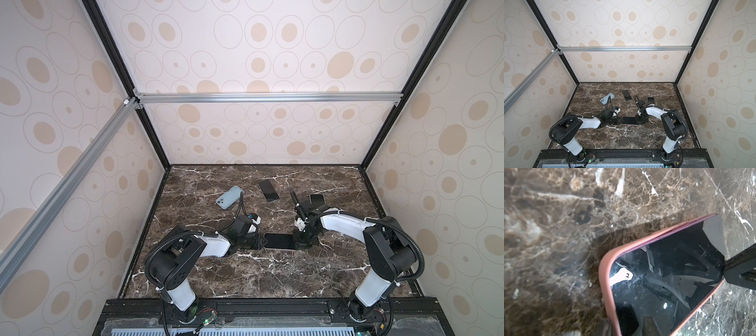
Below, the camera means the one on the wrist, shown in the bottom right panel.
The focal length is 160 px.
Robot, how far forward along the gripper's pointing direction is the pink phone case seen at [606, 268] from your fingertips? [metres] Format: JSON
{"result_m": 0.010}
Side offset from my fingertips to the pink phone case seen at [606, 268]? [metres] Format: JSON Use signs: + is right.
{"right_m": -0.010}
